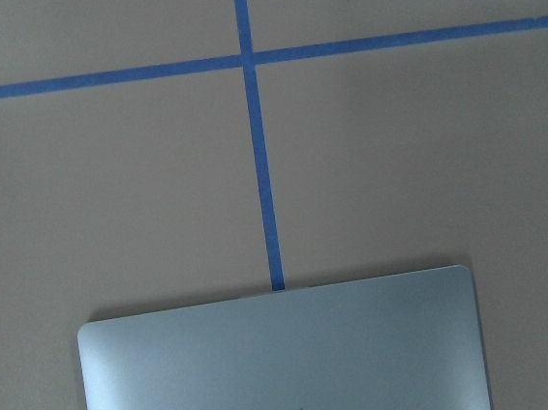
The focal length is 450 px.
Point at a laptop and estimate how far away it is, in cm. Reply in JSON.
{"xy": [385, 342], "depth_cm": 34.3}
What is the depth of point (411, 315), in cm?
34.5
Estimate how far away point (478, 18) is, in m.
0.362
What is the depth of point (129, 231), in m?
0.349
